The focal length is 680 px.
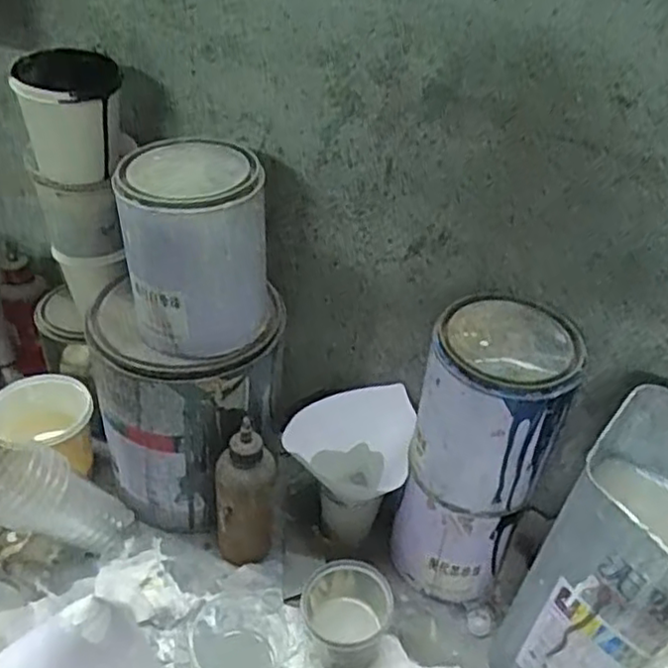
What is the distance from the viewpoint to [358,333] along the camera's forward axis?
621 mm

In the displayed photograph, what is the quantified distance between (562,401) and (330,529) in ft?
0.897

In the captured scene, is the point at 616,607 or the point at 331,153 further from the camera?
the point at 331,153

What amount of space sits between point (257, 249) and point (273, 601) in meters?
0.305

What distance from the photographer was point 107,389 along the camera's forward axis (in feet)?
1.817

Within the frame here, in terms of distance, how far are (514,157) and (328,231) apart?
0.170m

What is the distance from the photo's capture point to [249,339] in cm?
55.0

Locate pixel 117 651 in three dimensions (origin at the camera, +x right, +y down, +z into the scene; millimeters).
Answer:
(-158, 232, 497)

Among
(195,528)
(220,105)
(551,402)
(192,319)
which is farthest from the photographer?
(195,528)

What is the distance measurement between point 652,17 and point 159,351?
399 mm

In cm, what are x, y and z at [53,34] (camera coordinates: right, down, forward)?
(-22.4, -23.9, 54.3)

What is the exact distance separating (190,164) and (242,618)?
374 millimetres

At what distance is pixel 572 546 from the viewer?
1.404 ft

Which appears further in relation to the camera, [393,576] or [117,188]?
[393,576]

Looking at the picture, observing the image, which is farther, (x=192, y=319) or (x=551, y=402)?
(x=192, y=319)

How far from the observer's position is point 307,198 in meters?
0.560

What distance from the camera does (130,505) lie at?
25.31 inches

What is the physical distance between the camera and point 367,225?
56.3 cm

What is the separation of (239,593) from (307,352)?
22.4cm

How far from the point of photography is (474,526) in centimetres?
53.5

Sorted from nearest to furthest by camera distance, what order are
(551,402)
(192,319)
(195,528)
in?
1. (551,402)
2. (192,319)
3. (195,528)

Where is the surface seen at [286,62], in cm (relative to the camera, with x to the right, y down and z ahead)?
(-3.5, -20.1, 50.5)

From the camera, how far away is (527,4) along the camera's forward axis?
0.416 metres
